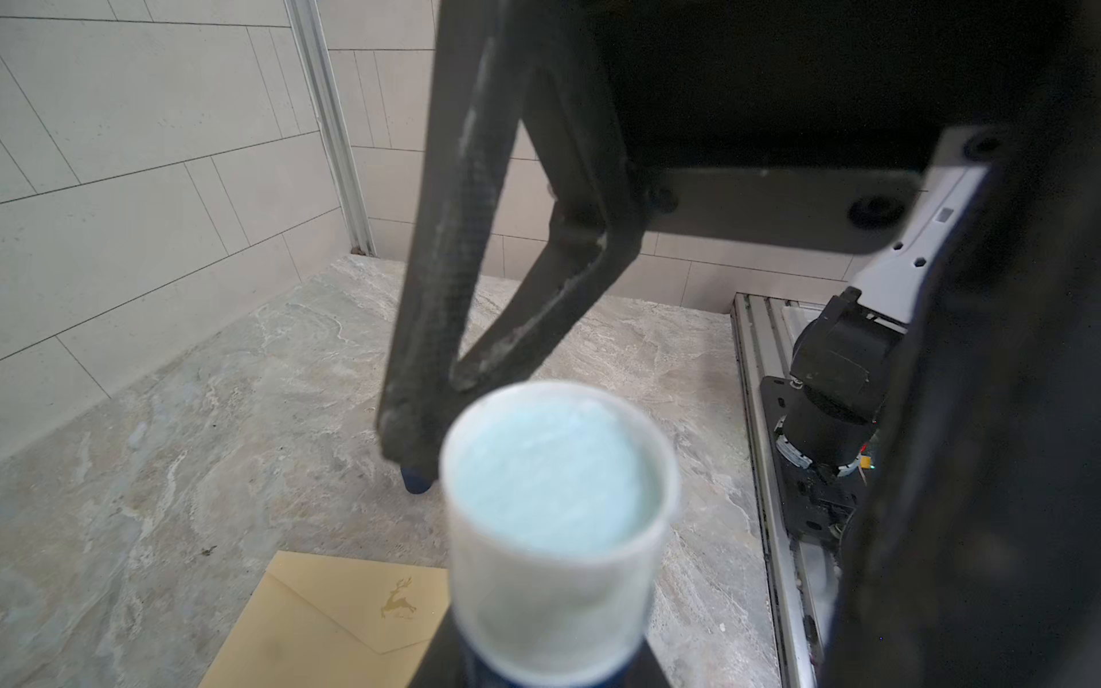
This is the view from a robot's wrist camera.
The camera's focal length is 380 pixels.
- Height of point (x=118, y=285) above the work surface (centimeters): 9.0
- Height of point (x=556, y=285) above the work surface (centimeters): 26.9
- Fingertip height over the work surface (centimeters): 21.1
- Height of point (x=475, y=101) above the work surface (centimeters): 30.3
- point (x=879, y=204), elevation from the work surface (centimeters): 28.8
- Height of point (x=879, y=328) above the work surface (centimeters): 15.0
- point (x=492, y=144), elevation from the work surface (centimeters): 29.8
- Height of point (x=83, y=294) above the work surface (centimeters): 9.6
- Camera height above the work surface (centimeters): 30.9
